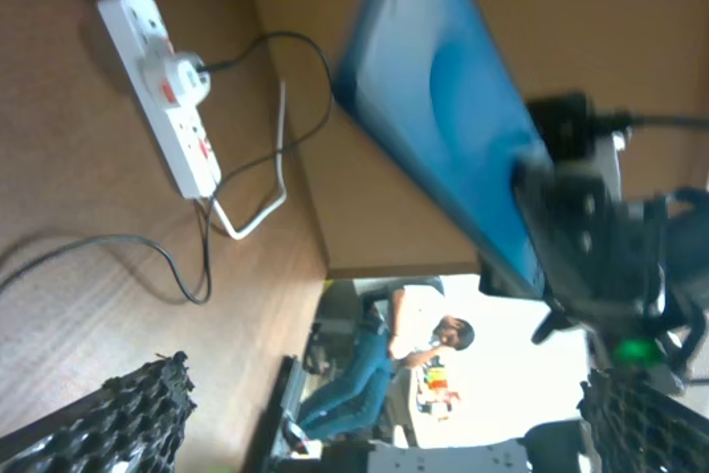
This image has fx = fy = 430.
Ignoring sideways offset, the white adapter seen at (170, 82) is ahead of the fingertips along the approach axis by 35.3 cm.
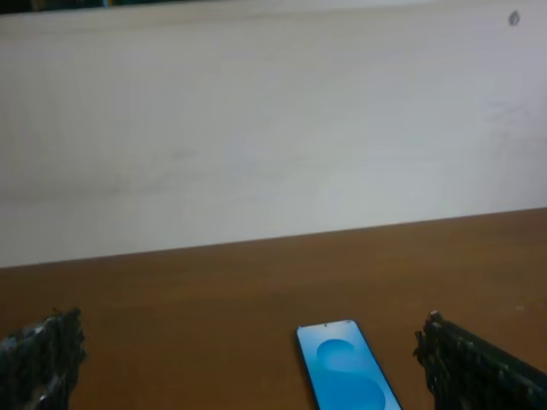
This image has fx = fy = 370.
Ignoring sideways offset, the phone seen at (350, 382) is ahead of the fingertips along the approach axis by 18.4 cm.
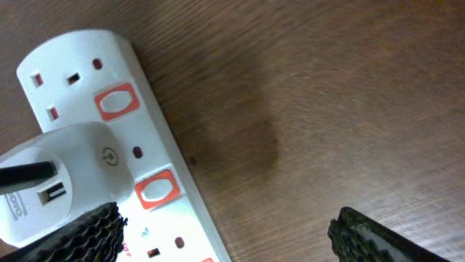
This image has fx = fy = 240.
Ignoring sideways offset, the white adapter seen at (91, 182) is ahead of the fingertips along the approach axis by 1.0 cm.
